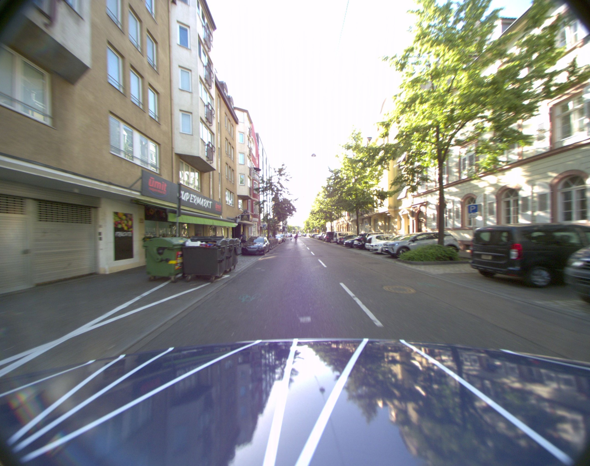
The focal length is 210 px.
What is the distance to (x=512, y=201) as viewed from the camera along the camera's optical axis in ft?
39.3

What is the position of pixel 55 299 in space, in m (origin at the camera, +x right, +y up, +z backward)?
(-6.33, -1.67, -5.44)

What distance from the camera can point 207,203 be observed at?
46.9 feet

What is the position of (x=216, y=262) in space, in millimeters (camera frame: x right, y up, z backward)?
(-2622, -903, -6796)

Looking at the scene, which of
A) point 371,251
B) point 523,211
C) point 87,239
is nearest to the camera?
point 87,239

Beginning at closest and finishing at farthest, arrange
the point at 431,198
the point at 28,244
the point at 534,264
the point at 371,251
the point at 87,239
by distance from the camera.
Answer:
the point at 534,264
the point at 28,244
the point at 87,239
the point at 371,251
the point at 431,198

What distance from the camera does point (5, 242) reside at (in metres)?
5.53

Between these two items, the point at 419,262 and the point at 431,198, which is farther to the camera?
the point at 431,198

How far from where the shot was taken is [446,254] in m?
10.4

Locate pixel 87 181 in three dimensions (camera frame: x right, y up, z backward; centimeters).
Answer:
(-736, 190, -733)

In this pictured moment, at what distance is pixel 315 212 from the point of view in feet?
139

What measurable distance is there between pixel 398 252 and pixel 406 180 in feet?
14.4

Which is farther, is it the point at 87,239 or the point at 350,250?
the point at 350,250

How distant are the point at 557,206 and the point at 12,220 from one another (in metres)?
20.7

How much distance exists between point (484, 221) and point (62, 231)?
2115 centimetres

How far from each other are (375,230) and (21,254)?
33.8m

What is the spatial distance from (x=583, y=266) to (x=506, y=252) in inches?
79.5

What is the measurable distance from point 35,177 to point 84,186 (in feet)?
3.75

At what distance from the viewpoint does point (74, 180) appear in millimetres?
5815

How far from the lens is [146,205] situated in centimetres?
924

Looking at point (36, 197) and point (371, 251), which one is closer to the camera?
point (36, 197)

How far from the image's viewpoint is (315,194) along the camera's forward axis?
4366 centimetres

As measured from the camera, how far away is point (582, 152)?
8.86 meters
